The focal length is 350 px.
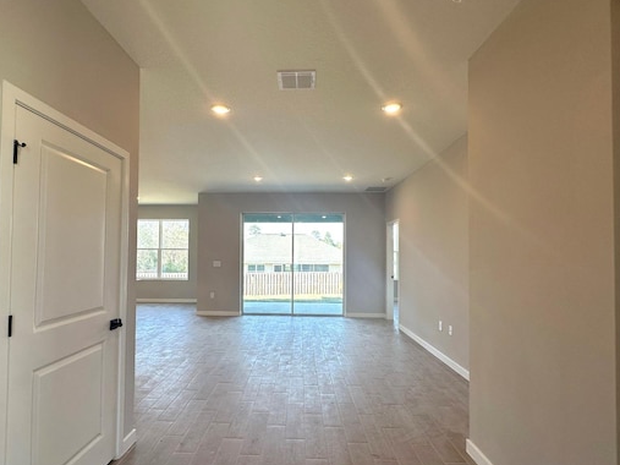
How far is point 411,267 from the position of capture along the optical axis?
234 inches

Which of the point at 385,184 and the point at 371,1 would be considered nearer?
the point at 371,1

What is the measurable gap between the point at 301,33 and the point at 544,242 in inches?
69.2

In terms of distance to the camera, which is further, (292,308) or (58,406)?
(292,308)

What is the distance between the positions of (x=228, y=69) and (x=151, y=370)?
11.1ft

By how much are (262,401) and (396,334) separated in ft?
11.7

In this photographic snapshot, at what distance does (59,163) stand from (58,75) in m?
0.43

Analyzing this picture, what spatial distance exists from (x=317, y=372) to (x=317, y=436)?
1.45 metres

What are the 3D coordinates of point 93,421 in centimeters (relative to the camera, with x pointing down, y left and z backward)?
(110, 126, -189)

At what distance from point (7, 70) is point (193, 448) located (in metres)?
2.40

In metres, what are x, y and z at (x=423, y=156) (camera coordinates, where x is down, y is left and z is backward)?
(-1.03, -1.53, -4.91)

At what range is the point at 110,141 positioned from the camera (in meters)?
2.09

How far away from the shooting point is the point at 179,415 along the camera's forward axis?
9.14 feet

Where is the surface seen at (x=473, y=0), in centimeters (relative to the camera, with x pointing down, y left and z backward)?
(-120, -84, -193)

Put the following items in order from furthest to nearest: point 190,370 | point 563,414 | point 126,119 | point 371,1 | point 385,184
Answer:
point 385,184, point 190,370, point 126,119, point 371,1, point 563,414

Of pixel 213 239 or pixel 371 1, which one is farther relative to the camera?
pixel 213 239

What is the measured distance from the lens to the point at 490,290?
85.5 inches

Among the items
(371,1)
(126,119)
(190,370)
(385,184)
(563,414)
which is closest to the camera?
(563,414)

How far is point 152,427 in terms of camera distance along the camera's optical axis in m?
2.56

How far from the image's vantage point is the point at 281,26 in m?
2.08

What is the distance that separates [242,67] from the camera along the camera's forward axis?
8.24 ft

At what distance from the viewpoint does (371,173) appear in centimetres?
588

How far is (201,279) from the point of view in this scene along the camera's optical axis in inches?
301
